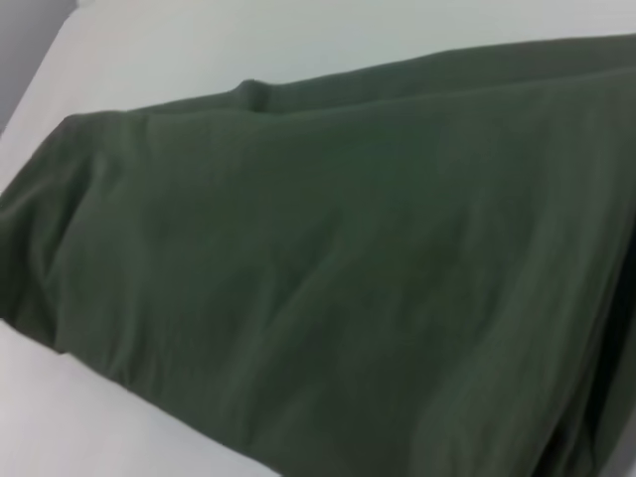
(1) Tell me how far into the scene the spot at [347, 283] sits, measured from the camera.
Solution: The camera is separated from the spot at [347, 283] by 11.5 in.
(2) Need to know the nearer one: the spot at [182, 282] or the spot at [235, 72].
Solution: Between the spot at [235, 72] and the spot at [182, 282], the nearer to the camera turns out to be the spot at [182, 282].
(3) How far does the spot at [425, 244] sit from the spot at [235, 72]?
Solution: The 3D distance between the spot at [235, 72] and the spot at [425, 244] comes to 10.6 in.
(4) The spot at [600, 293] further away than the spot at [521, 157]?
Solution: no
